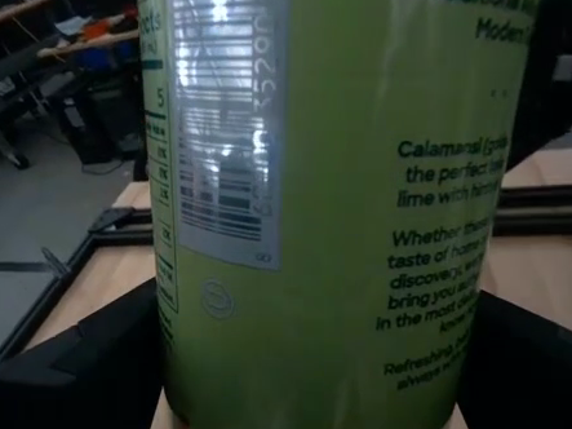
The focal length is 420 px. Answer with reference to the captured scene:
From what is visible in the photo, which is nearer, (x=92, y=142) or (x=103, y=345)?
(x=103, y=345)

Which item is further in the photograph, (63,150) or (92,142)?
(63,150)

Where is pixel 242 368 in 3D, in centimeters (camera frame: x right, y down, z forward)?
(-0.7, 2.6, 6.9)

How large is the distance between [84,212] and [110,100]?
0.74m

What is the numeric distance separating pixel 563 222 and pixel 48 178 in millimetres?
3123

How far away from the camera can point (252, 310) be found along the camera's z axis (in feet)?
0.22

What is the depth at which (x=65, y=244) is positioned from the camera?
2.20 m

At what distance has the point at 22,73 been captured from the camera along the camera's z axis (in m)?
3.27

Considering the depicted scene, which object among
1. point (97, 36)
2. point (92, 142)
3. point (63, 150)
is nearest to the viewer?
point (97, 36)

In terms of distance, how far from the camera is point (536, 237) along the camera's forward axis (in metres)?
0.51

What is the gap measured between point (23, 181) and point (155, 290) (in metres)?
3.39

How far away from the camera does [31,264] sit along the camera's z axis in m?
2.10

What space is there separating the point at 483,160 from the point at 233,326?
0.155 feet

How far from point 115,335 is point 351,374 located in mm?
40

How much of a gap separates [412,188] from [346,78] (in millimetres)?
18

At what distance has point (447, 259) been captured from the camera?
0.221 feet

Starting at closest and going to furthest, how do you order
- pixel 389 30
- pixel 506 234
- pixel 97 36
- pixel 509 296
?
pixel 389 30 → pixel 509 296 → pixel 506 234 → pixel 97 36

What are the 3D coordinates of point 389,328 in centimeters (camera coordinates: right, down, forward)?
(1.6, 1.8, 6.6)

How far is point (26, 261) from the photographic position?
2137mm

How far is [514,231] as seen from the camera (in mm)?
521

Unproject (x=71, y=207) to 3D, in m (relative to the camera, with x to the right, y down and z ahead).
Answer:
(-1.323, -0.044, 2.504)

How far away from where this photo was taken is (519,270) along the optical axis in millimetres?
476

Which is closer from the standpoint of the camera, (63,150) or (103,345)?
(103,345)
